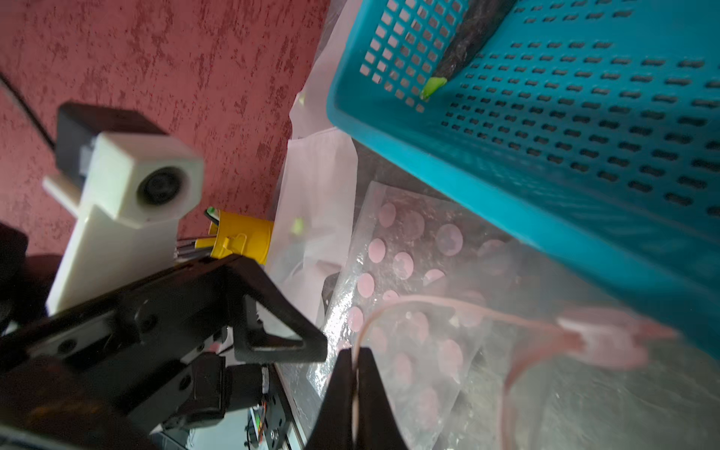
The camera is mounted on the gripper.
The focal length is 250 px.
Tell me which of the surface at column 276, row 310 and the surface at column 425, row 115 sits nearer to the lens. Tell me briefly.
It looks like the surface at column 276, row 310 is nearer.
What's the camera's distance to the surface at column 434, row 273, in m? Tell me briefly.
Looks like 0.234m.
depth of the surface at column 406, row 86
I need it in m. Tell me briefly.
0.249m from the camera.
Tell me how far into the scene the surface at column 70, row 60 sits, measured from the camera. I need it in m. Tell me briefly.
Somewhere near 0.424m.
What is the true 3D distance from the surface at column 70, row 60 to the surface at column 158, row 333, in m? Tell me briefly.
About 0.571m, straight-line.
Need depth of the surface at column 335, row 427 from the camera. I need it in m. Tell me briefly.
Looks like 0.063m.
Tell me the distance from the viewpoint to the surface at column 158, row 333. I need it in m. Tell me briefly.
0.128m from the camera.
